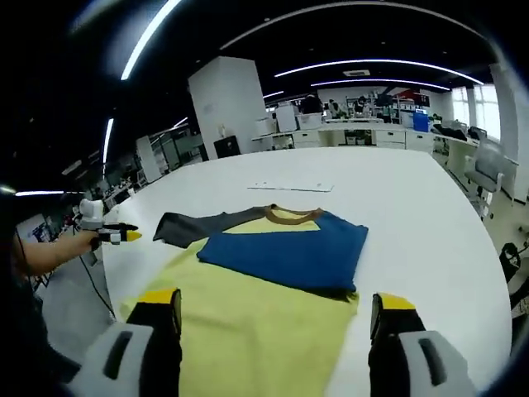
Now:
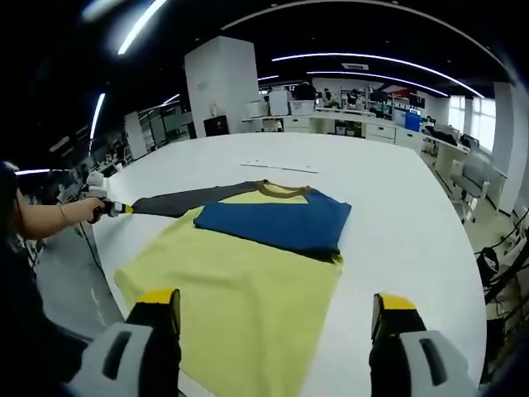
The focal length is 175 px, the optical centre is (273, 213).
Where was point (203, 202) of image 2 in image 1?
[208, 233]
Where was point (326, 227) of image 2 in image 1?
[340, 258]
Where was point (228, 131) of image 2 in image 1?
[239, 152]
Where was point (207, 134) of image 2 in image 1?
[219, 155]
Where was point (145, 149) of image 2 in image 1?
[159, 172]
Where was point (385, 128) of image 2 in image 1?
[395, 133]
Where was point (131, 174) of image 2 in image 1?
[142, 199]
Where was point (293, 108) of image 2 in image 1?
[301, 123]
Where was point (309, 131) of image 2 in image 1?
[319, 144]
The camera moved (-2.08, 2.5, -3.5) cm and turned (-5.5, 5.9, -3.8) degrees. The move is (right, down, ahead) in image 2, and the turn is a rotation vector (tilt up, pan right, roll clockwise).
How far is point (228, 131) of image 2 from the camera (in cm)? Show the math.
Same point in image 1: (239, 152)
Lens distortion: too large to triangulate
Depth by eye ≈ 264.5 cm
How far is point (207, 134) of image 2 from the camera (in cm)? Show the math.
Same point in image 1: (219, 155)
Lens distortion: too large to triangulate
Depth by eye ≈ 258.6 cm
